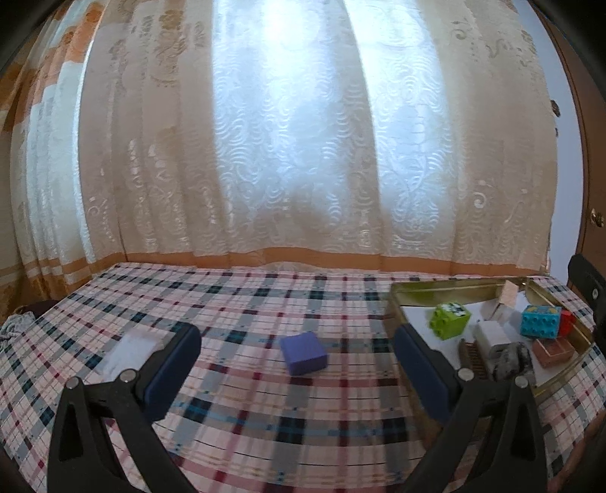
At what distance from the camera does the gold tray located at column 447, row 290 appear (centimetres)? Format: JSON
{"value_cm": 26.6}
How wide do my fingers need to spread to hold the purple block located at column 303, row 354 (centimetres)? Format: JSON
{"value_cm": 4.1}
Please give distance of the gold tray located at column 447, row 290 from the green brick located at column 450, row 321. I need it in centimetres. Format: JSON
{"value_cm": 7.6}
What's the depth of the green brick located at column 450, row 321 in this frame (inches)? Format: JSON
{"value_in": 8.1}
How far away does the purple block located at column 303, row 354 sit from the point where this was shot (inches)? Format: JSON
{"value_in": 8.2}
